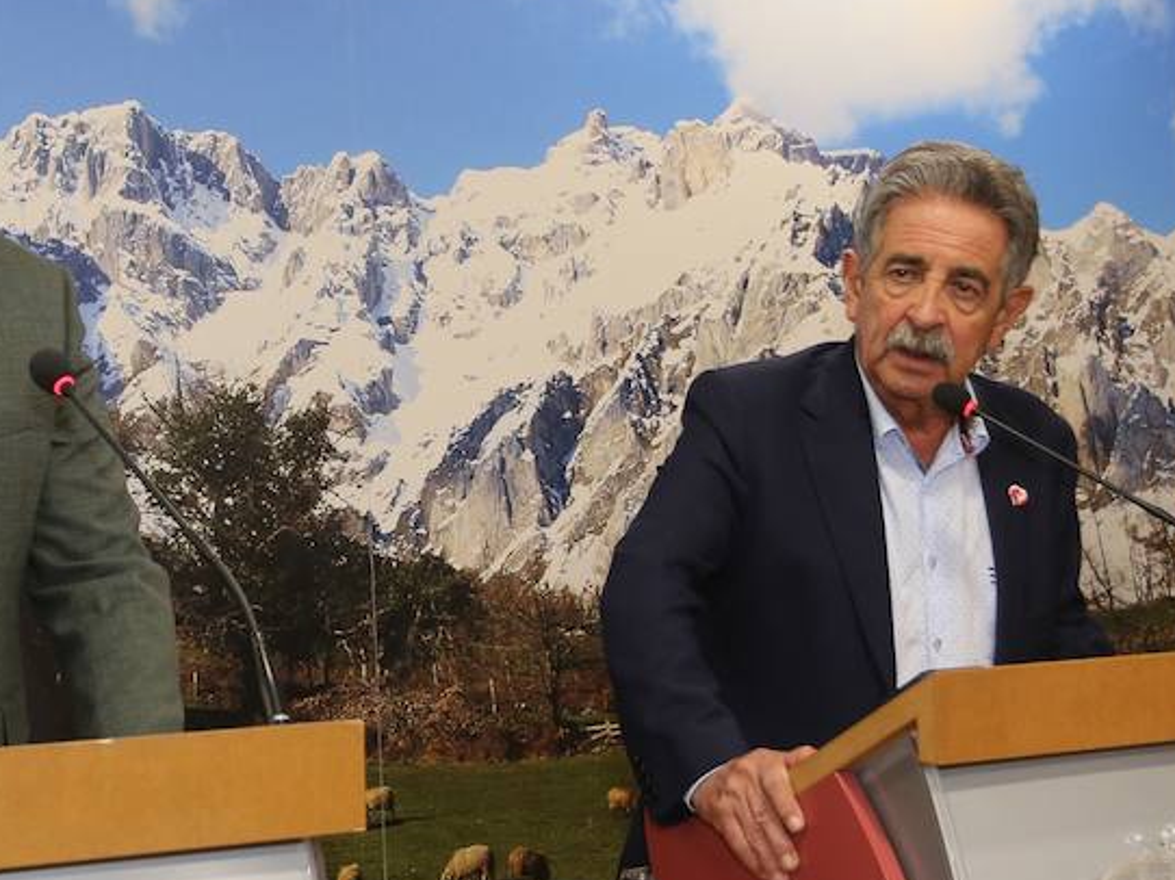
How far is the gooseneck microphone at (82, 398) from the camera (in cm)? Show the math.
Opposite edges: (42, 351), (288, 714)
Physical size across the line of sight ≈ 40.2 cm
Size in pixels = √((288 − 42)² + (714 − 351)²) = 439 px
Focal length ≈ 2300 px
Depth = focal length × physical size / size in pixels = 2300 × 40.2 / 439 = 210.6 cm
